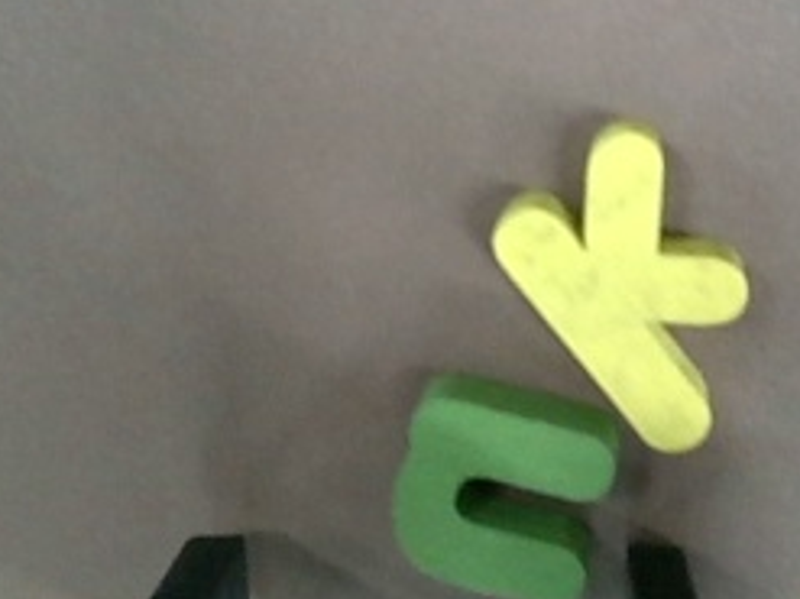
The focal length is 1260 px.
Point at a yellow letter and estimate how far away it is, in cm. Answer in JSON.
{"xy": [617, 283], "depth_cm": 14.0}
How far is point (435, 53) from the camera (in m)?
0.143
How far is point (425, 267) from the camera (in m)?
0.149
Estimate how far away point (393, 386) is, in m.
0.153
